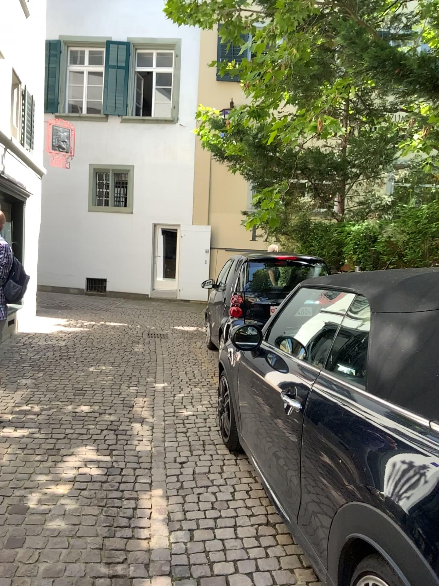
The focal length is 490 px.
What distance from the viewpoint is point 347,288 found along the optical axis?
2.06 m

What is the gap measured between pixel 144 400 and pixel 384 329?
3419 millimetres

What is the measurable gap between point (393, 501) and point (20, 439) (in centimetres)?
310

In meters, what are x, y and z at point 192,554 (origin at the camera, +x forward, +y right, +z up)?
(2.38, -0.14, -1.28)

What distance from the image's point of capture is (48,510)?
106 inches

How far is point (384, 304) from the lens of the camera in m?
1.82

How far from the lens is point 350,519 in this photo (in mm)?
1516

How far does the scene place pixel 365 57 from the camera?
4.30 metres

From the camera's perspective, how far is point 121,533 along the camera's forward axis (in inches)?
99.5

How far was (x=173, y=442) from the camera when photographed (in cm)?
379

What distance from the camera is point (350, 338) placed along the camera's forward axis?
1.86 m

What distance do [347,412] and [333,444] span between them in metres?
0.12

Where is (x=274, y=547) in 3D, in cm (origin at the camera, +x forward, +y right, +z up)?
(244, 27, -128)

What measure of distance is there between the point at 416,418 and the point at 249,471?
2.10 m

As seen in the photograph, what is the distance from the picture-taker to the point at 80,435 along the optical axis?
12.5 feet

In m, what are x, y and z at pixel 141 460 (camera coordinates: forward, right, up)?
(3.44, -0.56, -1.19)

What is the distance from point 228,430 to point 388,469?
2.60m
